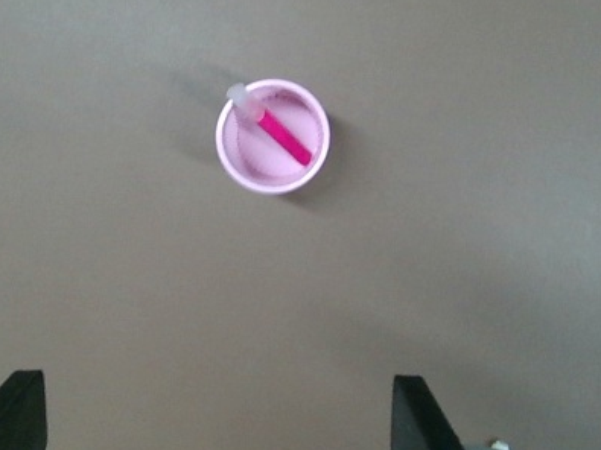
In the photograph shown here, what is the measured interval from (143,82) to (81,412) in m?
0.34

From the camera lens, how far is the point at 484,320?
0.58 meters

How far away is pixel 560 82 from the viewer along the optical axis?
549 mm

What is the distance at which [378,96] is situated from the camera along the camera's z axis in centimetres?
55.3

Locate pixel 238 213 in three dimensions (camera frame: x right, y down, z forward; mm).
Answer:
(-61, -12, 572)

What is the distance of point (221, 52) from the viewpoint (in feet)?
1.80

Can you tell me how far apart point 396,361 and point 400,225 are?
13.3 centimetres

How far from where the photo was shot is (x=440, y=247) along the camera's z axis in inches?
22.56

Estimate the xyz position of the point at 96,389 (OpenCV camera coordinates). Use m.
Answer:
(-0.209, 0.169, 0.601)

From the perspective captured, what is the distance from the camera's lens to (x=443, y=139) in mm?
558

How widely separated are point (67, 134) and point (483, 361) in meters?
0.46

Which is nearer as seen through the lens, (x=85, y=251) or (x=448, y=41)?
(x=448, y=41)

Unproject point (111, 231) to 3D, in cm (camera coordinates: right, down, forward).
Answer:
(-18.8, 0.7, 57.7)

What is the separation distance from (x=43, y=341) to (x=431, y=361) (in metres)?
0.39

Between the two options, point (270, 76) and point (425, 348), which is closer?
point (270, 76)

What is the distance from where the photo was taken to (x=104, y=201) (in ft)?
1.88

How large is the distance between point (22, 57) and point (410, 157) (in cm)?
39.1

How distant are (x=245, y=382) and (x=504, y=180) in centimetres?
31.7

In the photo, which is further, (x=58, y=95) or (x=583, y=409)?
(x=583, y=409)

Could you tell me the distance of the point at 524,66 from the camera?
548mm

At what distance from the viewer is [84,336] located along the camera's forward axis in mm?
593
